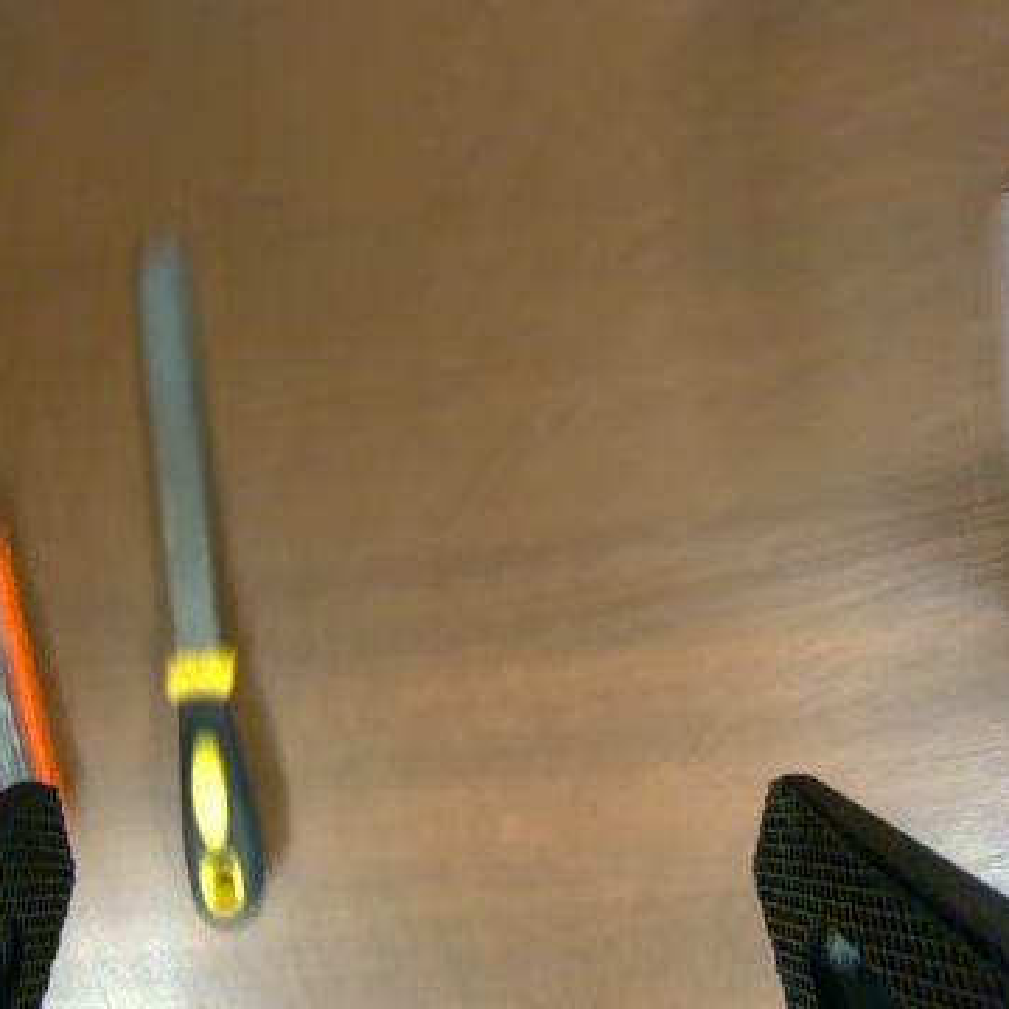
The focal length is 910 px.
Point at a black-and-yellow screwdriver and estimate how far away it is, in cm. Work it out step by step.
Pixel: (222, 828)
Opposite edges: (143, 253), (234, 919)
Size in the image = √((234 − 143)² + (919 − 253)²) = 672 px
Physical size ≈ 25.3 cm
Depth = focal length × physical size / size in the image = 910 × 25.3 / 672 = 34.3 cm
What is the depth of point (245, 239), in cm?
32.9
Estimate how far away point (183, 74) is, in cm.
32.4
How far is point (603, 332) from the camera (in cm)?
32.5
